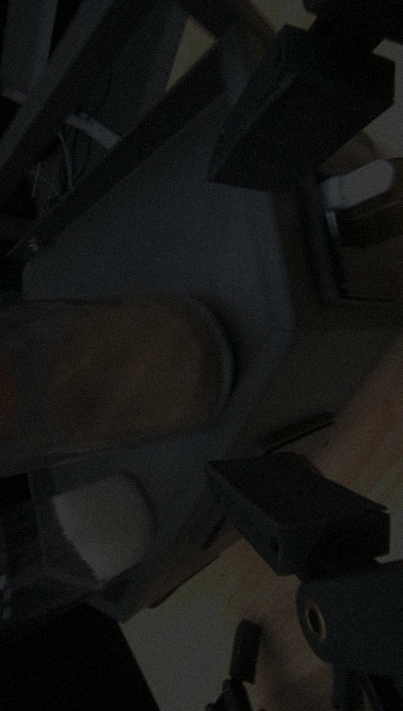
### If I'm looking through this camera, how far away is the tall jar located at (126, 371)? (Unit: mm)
134mm

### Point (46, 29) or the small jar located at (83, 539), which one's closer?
The small jar located at (83, 539)

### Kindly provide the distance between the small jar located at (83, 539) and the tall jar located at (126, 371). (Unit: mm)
105mm

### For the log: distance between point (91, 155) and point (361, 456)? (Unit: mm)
1753mm

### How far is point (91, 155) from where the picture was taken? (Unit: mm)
1593mm

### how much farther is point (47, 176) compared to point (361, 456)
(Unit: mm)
1565mm

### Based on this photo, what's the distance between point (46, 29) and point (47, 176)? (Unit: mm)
591mm

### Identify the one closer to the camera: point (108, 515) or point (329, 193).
Point (329, 193)

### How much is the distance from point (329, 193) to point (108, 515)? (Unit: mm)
188mm

